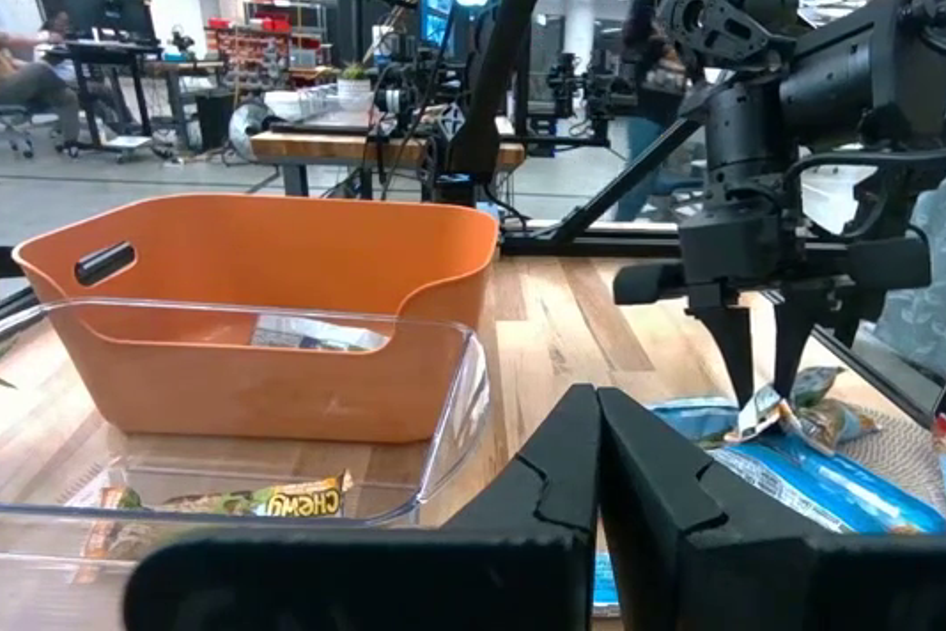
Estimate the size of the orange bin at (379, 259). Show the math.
Physical size ≈ 24.3 cm
Edges: (56, 308), (476, 326)
Apparent size = √((476 - 56)² + (326 - 308)²) = 420 px
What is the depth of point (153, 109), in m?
3.873
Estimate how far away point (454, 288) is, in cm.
34.2
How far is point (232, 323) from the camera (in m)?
0.478
